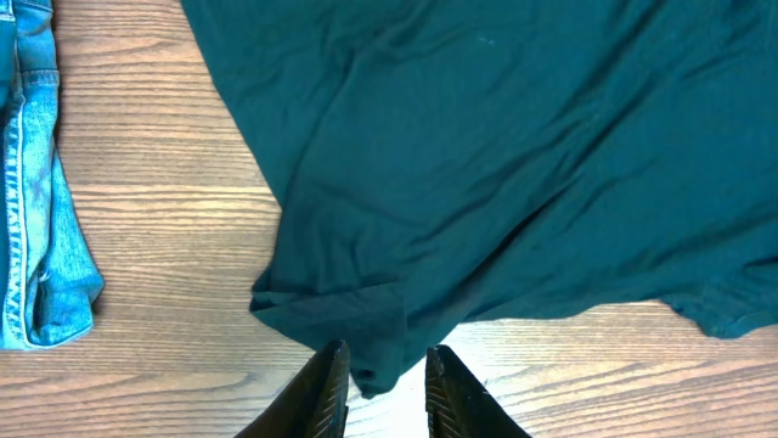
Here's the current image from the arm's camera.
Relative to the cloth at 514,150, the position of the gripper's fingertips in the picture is lower.
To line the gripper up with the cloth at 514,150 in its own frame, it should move 0.114 meters to the right and 0.030 meters down.
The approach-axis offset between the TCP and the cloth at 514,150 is 0.281 meters.
